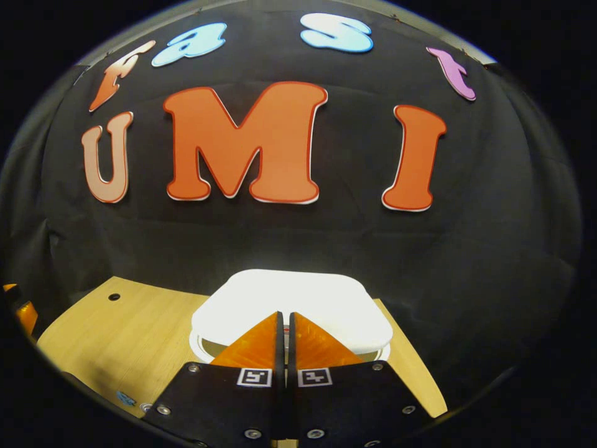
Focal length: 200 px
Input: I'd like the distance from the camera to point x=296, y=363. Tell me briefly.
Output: Relative to the camera, point x=296, y=363 sits at a depth of 7.5 centimeters.
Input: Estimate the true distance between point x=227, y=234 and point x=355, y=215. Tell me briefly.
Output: Measured point to point, point x=227, y=234 and point x=355, y=215 are 29.2 centimeters apart.
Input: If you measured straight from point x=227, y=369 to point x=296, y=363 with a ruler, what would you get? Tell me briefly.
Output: The distance of point x=227, y=369 from point x=296, y=363 is about 3.3 centimeters.
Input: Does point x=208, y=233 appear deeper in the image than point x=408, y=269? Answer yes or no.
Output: No
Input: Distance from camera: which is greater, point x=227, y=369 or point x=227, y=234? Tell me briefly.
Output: Of point x=227, y=369 and point x=227, y=234, the one farther from the camera is point x=227, y=234.
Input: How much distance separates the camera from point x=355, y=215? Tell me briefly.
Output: From the viewpoint of this photo, point x=355, y=215 is 42.4 centimeters away.
